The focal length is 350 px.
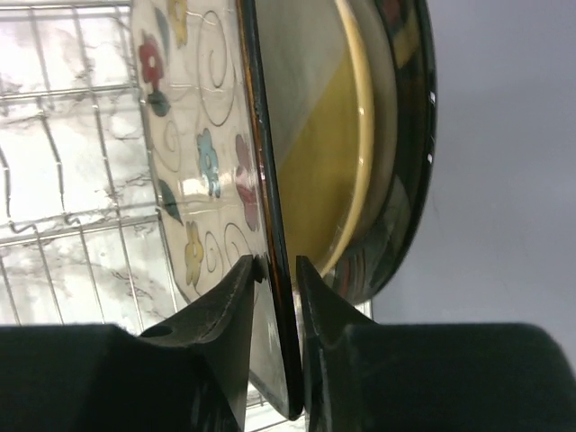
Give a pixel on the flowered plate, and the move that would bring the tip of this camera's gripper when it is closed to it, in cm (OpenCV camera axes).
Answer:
(193,162), offset (-4.8, -5.1, 5.0)

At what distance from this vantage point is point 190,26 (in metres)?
0.164

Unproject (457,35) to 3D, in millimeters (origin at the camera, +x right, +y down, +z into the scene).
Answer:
(118, -128, 246)

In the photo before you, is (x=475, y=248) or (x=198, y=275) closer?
(x=198, y=275)

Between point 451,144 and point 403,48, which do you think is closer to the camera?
point 403,48

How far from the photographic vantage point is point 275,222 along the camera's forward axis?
4.57 inches

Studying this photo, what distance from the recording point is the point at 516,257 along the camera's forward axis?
0.721ft

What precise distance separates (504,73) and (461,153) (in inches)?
2.36

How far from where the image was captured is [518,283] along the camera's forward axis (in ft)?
0.721

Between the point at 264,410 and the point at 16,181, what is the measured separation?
315 mm

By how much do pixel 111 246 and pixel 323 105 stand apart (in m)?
0.249

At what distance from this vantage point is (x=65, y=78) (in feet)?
0.946

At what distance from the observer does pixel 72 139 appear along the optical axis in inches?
11.60

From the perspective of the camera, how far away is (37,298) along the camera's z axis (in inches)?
11.90

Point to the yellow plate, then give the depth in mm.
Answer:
[328, 162], 154 mm

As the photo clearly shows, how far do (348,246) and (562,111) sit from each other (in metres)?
0.134

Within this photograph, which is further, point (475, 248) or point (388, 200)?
point (475, 248)

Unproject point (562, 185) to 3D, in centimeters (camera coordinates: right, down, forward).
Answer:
(14.5, -1.7, 18.6)

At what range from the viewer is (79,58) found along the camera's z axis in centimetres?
28.9
